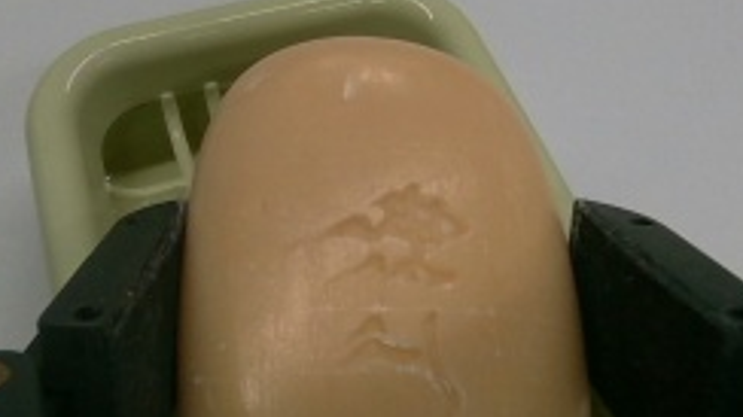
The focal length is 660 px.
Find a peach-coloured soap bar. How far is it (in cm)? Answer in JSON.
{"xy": [385, 388], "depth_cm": 7.4}
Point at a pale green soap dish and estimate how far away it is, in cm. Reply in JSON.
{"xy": [132, 86], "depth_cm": 12.1}
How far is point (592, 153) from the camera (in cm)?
15.2
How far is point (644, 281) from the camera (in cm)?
7.6
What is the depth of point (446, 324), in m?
0.077
